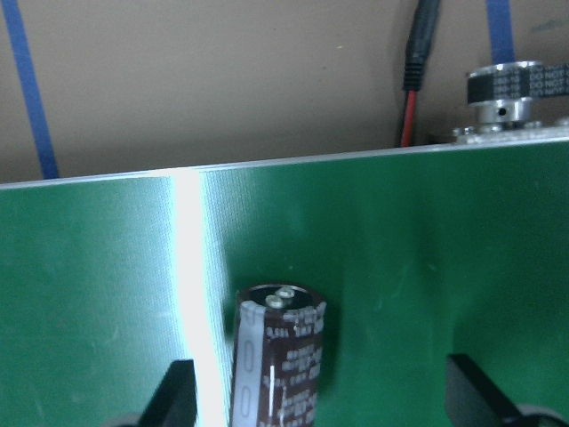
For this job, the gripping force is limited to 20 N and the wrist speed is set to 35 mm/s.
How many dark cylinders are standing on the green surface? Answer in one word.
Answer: One
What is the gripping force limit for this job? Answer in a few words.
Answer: 20 N
Which would the camera see as farther away: the point @ (280, 356) or point (124, 358)?
Answer: point (124, 358)
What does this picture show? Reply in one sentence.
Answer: A dark cylindrical object with a small metallic nub on top, like a battery, stands on a green conveyor-like surface between two dark gripper tips.
What's the depth of point (521, 104) in this frame?
Answer: 15.1 centimeters
Which one is closer up, point (340, 20) or point (69, 241)?
Answer: point (69, 241)
Point (347, 309) — depth?
Answer: 15.6 centimeters
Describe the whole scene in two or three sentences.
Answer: A shiny, dark cylinder stands on a glossy green surface that resembles a conveyor belt, with a bright streak of light reflected beside it. Dark gripper tips reach in at the lower left and lower right. Beyond the green surface is a greyish-brown tabletop with blue lines, a black and red cable, and a toothed belt on a metal pulley.
